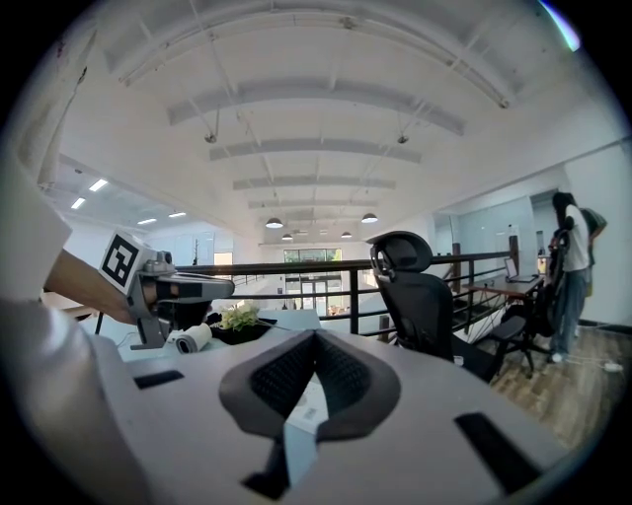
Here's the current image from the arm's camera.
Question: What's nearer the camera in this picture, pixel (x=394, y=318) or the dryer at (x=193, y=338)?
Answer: The dryer at (x=193, y=338), I think.

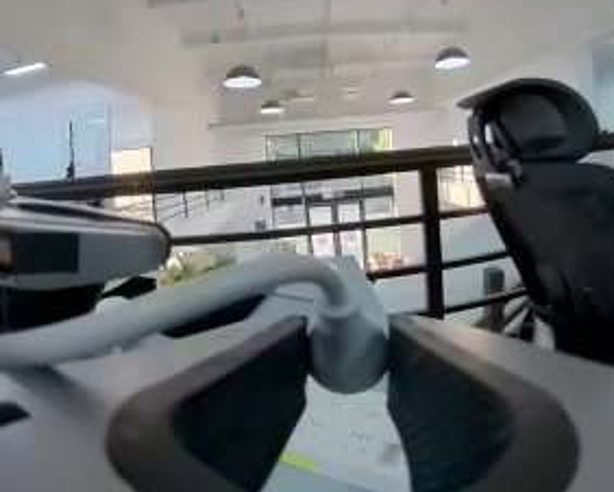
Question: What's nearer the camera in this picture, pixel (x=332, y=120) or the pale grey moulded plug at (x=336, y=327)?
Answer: The pale grey moulded plug at (x=336, y=327), I think.

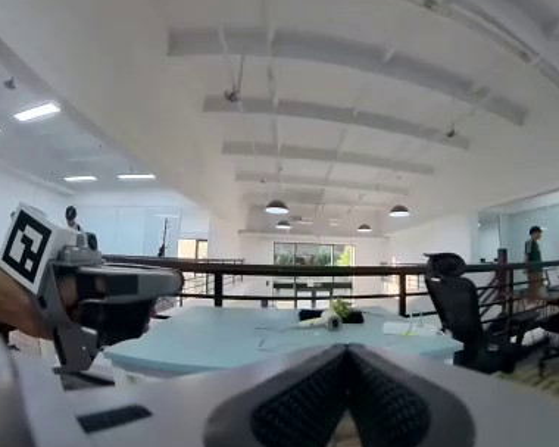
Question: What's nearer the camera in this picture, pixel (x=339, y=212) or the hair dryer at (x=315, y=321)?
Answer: The hair dryer at (x=315, y=321), I think.

